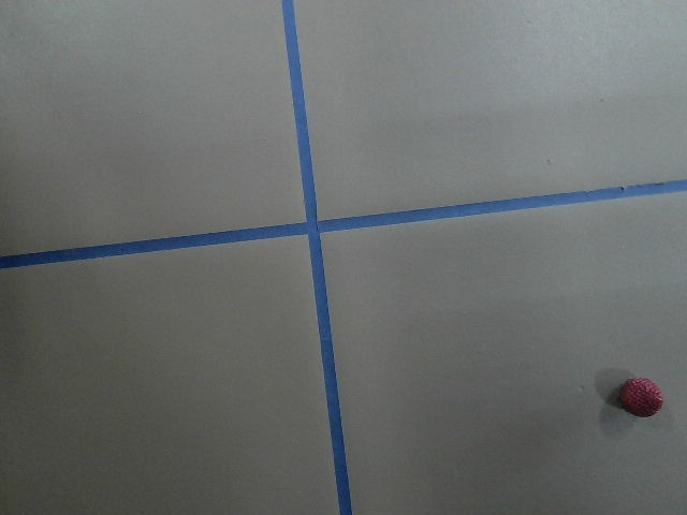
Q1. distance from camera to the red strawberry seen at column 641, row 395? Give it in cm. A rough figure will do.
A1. about 39 cm

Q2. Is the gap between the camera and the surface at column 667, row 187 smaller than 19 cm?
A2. nope

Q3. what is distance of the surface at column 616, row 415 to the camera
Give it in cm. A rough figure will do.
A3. about 41 cm

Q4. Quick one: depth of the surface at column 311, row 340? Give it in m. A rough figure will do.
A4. about 0.41 m

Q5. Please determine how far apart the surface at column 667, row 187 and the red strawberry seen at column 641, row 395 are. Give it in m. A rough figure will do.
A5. about 0.18 m

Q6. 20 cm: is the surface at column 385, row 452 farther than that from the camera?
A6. yep

